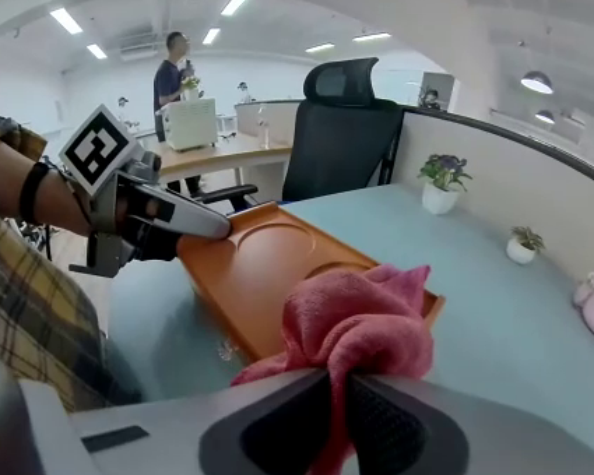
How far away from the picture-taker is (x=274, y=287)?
17.6 centimetres

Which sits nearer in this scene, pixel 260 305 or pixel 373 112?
pixel 260 305

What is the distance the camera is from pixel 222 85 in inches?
182.67

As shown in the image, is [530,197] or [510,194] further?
[510,194]

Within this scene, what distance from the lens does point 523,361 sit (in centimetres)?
13.6

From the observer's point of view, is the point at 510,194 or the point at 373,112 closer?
the point at 510,194

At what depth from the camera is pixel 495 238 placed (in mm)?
366

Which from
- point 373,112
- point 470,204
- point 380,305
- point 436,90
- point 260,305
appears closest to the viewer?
point 380,305

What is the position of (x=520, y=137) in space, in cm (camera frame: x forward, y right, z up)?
(32.0, 52.6, 27.7)

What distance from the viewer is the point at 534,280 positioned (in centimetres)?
24.3

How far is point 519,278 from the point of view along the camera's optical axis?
252 millimetres

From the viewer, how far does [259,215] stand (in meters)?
0.28

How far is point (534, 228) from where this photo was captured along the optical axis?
32.2 centimetres

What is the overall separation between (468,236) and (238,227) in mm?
462

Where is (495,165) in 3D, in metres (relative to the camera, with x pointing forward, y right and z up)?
(0.387, 0.496, 0.209)

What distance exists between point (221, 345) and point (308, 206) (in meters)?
0.34

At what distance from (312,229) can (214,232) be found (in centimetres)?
10.8

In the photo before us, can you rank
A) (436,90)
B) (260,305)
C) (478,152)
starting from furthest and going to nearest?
(436,90) → (478,152) → (260,305)

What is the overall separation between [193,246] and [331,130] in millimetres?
712

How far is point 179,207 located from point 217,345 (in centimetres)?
14.8

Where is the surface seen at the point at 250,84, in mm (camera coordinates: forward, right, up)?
(4692, -1239, 3693)

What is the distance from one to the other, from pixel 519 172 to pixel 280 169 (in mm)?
1214

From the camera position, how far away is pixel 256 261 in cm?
20.4
